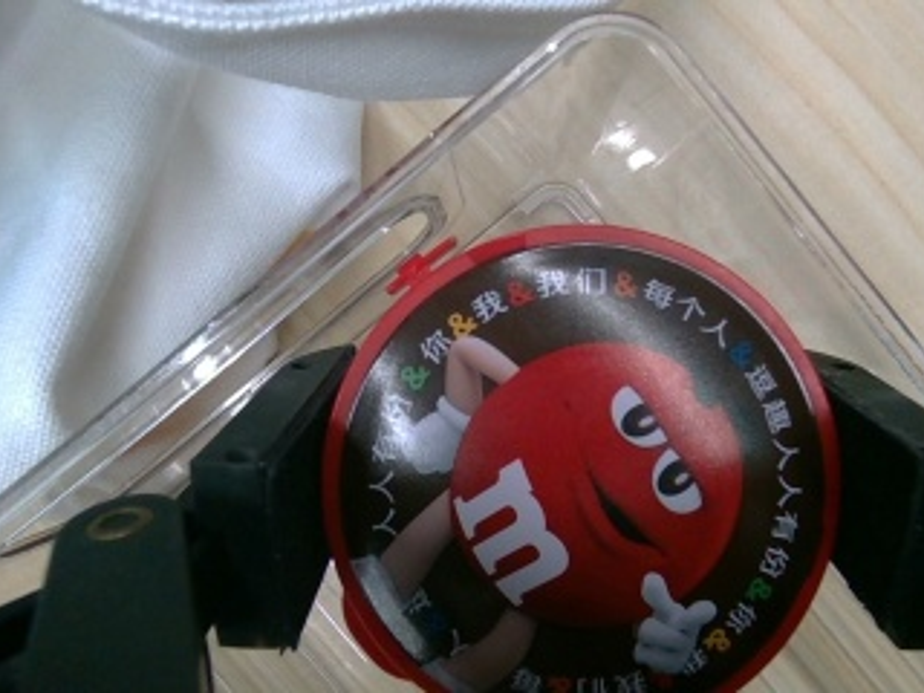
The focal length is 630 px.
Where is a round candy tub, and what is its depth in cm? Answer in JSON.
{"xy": [578, 469], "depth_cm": 7.3}
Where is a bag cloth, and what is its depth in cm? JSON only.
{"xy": [73, 246], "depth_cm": 9.5}
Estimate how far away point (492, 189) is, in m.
0.157
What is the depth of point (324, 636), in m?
0.154
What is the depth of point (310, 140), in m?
0.128
